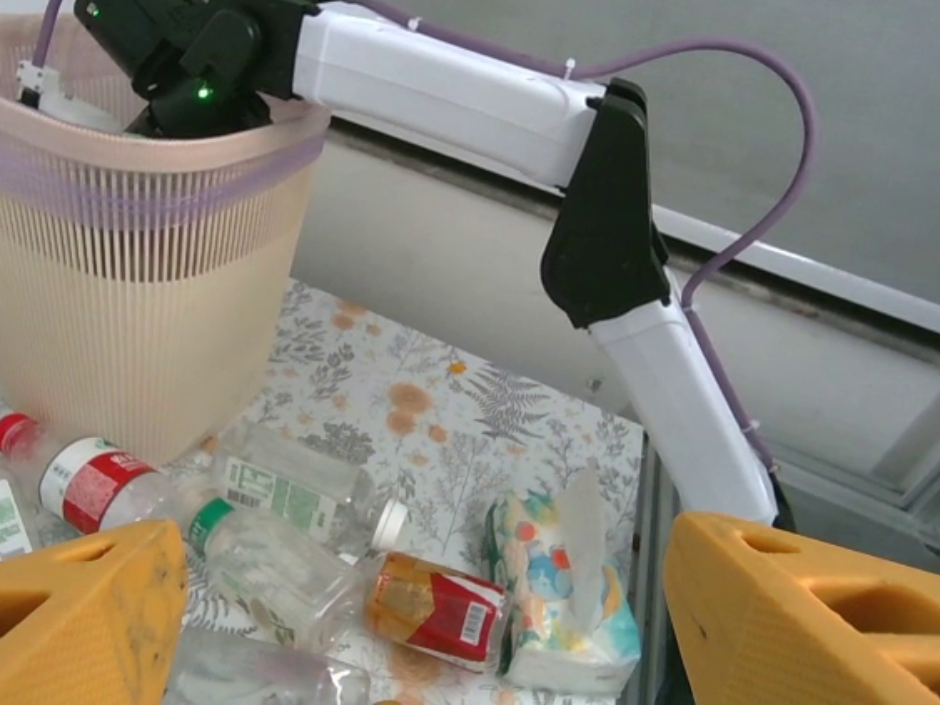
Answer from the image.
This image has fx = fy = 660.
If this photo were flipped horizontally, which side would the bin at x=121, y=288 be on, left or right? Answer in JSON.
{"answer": "right"}
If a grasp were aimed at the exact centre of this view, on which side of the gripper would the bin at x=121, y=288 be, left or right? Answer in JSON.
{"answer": "left"}
